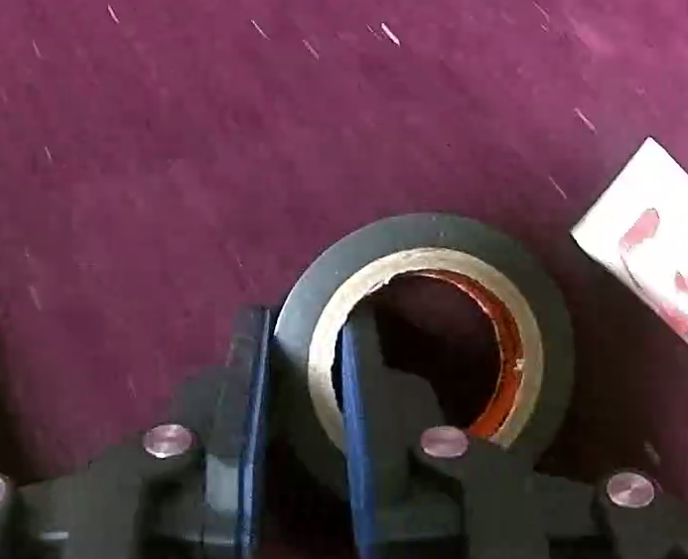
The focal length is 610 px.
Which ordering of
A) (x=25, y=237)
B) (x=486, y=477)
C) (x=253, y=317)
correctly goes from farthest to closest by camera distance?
(x=25, y=237) → (x=253, y=317) → (x=486, y=477)

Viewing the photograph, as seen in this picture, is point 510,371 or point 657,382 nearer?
point 510,371

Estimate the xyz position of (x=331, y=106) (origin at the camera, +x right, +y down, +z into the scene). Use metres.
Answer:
(-0.003, -0.042, 0.146)

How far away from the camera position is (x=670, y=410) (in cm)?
14.2

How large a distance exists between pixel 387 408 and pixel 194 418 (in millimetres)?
30

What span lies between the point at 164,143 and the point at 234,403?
0.077m

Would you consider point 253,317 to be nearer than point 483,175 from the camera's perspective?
Yes

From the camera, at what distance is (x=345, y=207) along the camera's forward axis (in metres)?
0.143

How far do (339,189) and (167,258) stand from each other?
0.143ft

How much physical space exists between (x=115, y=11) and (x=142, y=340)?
0.289 ft

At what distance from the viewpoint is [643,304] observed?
5.72 inches

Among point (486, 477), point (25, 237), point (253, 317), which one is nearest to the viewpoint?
point (486, 477)

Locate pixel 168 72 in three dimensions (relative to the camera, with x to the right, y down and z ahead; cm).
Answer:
(-4.5, -5.2, 14.4)

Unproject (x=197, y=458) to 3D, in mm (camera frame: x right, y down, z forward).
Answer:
(-20, 26, 82)

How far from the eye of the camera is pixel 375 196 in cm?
14.4

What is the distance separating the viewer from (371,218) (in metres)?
0.143

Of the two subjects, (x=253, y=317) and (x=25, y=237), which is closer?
(x=253, y=317)

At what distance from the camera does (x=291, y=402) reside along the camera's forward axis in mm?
111

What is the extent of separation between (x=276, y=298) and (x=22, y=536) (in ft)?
0.267

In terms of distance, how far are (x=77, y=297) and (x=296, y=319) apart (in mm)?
59

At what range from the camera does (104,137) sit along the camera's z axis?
5.53 inches

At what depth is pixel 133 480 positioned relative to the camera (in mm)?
76

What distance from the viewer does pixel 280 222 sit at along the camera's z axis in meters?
0.141
